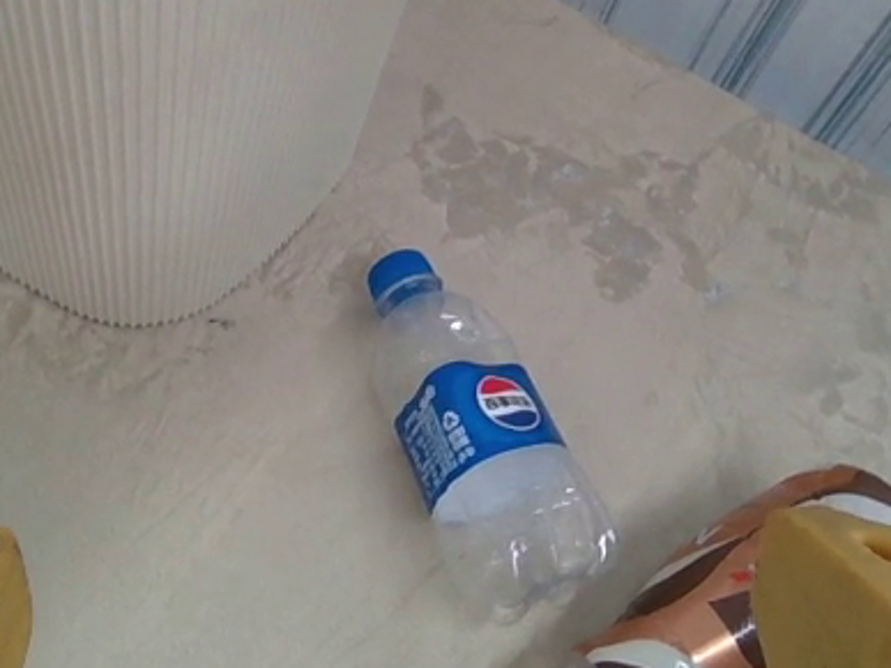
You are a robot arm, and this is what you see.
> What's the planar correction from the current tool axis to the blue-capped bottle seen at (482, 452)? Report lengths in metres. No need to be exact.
The alignment correction needed for the blue-capped bottle seen at (482, 452) in the gripper's frame is 0.04 metres to the right and 0.15 metres down.
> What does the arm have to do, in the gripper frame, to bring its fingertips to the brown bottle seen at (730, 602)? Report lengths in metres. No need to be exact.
Measured from the fingertips in the gripper's own frame, the brown bottle seen at (730, 602) lies 0.12 metres to the right, 0.18 metres down and 0.15 metres forward.
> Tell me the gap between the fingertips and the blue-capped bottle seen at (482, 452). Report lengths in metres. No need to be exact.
Right now, the blue-capped bottle seen at (482, 452) is 0.24 metres from the gripper tips.
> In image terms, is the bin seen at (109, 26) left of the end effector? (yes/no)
Yes
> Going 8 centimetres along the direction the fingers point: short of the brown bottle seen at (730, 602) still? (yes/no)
Yes
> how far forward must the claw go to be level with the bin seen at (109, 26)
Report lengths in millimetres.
The axial distance from the jaws to the bin seen at (109, 26) is 189 millimetres.
